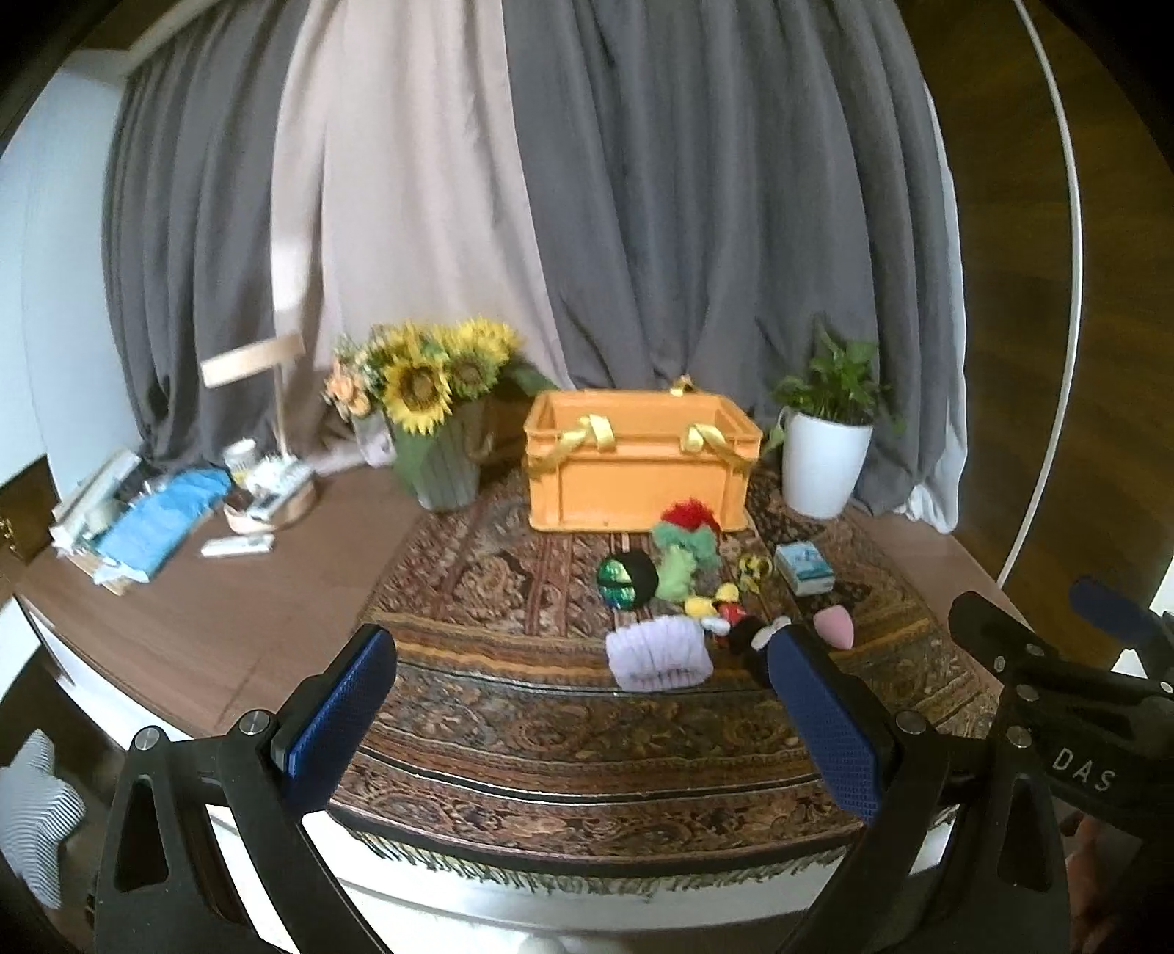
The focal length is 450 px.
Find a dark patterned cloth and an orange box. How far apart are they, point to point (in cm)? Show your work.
Dark patterned cloth: at (507, 753), depth ≈ 30.7 cm
Orange box: at (609, 459), depth ≈ 54.0 cm
Offset across the image ≈ 26.1 cm
Depth offset = 54.0 - 30.7 = 23.3 cm
Total distance = √(offset across the image² + depth offset²) = √(26.1² + 23.3²) = 35.0 cm
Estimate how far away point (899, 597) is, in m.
0.443
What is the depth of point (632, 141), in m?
0.501
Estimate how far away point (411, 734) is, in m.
0.315
